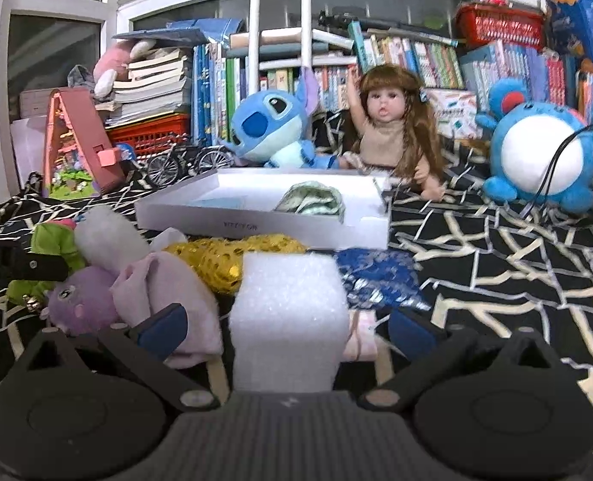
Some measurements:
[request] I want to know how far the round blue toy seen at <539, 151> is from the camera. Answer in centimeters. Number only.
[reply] 36.6
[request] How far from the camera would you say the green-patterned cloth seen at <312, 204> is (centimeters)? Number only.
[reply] 30.5
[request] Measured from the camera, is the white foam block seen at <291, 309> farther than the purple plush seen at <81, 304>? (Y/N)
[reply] N
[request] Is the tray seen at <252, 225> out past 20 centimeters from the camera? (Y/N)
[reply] Y
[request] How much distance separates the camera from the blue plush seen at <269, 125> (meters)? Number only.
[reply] 0.499
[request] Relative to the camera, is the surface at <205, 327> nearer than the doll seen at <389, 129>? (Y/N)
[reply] Y
